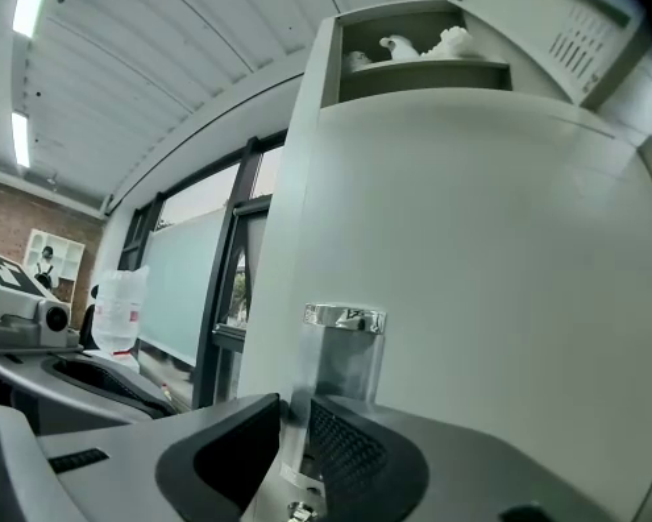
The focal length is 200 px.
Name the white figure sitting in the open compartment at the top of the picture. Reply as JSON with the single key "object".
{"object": "bird figurine"}
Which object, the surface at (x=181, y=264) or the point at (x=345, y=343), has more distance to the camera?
the surface at (x=181, y=264)
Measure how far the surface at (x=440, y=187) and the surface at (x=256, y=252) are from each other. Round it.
4ft
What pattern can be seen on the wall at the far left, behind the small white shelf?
The wall has a brick pattern.
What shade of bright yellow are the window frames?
They're not yellow; they're black or dark grey.
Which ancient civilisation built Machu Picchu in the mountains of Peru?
Machu Picchu was built by the Inca.
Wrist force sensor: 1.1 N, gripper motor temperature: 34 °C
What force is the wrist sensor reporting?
1.1 N
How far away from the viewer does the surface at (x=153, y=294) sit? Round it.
5ft
